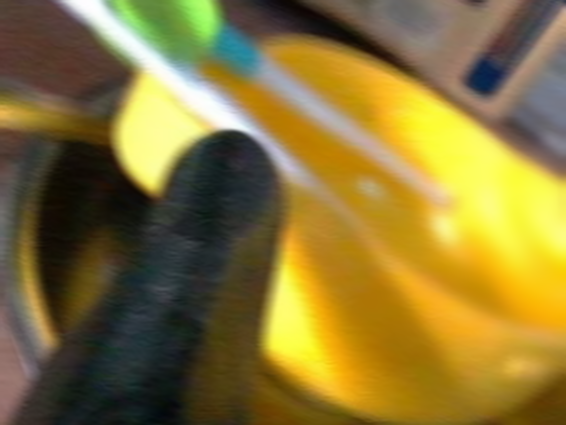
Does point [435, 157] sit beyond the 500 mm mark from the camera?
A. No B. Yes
A.
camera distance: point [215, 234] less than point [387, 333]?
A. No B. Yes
B.
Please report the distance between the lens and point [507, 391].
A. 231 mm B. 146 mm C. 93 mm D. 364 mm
B.
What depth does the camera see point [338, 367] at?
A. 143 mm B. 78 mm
A.
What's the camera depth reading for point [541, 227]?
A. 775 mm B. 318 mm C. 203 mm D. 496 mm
C.
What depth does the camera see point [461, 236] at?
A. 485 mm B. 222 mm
B.
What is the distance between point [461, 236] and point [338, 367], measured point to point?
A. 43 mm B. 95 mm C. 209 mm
B.
